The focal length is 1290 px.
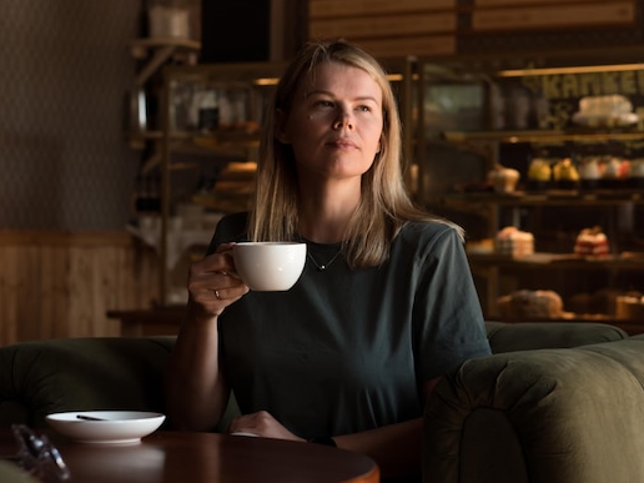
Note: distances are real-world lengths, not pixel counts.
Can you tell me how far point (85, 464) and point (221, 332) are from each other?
0.97 meters

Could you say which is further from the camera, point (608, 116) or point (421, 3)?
point (421, 3)

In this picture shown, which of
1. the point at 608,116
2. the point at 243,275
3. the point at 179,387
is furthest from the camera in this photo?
the point at 608,116

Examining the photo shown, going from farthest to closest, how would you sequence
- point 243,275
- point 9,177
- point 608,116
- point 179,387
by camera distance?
1. point 9,177
2. point 608,116
3. point 179,387
4. point 243,275

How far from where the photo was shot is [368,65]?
2.47 m

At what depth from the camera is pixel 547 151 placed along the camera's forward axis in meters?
5.44

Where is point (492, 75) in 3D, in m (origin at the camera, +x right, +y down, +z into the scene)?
(0.73, -0.71, 5.51)

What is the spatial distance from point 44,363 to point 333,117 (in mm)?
727

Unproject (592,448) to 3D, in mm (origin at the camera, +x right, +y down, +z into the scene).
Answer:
(392, 301, 1881)

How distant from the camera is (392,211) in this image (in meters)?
2.49

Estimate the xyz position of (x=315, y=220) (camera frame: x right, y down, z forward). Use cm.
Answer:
(-1, -4, 251)

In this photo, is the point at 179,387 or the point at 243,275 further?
the point at 179,387

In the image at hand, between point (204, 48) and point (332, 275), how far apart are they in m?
4.04

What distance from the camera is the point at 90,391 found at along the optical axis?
8.09 ft

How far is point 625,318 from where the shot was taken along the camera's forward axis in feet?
17.2

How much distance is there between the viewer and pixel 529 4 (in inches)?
284

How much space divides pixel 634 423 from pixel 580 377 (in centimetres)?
19

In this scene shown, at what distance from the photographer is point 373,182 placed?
251 cm

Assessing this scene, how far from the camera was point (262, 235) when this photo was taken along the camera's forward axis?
2518mm

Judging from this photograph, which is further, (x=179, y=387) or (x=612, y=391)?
(x=179, y=387)

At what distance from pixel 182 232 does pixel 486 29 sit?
93.5 inches

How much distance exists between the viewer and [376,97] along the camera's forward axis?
97.0 inches

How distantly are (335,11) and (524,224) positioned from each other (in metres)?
2.63
